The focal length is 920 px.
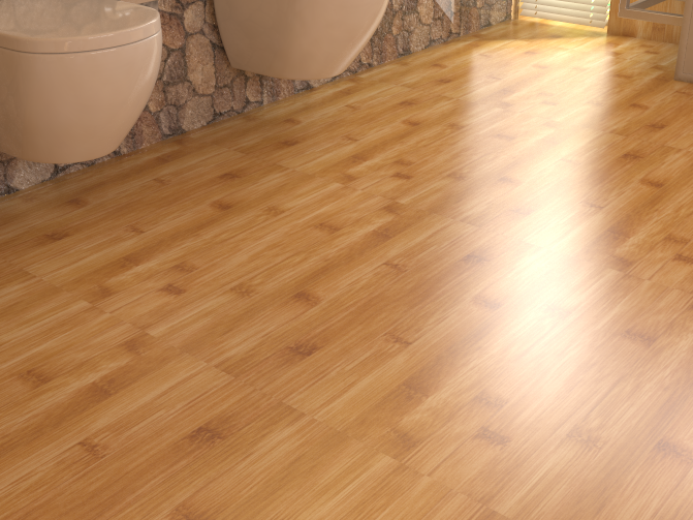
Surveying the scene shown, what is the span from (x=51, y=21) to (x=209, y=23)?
31.9 inches

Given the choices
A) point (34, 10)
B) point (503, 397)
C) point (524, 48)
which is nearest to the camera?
point (503, 397)

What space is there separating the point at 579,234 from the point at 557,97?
3.62 ft

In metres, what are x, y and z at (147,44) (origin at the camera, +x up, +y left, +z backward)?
(0.48, 0.45, -2.10)

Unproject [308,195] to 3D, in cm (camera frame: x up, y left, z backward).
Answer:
(17, 10, -249)

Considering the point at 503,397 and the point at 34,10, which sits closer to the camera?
the point at 503,397

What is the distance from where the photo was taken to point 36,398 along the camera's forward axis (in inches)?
66.5

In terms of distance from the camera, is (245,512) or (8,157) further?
(8,157)

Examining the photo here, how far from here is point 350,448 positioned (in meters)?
1.53

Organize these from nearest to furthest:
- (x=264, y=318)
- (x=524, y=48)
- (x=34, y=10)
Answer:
(x=264, y=318) < (x=34, y=10) < (x=524, y=48)

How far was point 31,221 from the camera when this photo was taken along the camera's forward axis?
2.38m

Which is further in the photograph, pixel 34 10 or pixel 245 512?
pixel 34 10

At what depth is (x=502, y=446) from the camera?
1.53 meters

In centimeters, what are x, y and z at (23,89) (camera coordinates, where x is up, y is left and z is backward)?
(38, 71, -205)

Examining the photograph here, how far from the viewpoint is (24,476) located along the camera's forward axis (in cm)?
150

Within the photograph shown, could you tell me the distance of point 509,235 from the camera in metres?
2.24

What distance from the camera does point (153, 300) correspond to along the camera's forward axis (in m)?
2.00

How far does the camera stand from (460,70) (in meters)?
3.52

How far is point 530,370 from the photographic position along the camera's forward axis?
1.72 meters

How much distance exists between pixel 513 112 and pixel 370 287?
4.25 feet

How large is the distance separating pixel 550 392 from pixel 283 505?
0.55 metres

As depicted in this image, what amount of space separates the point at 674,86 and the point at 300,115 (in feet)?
4.49

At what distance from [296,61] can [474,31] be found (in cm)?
149
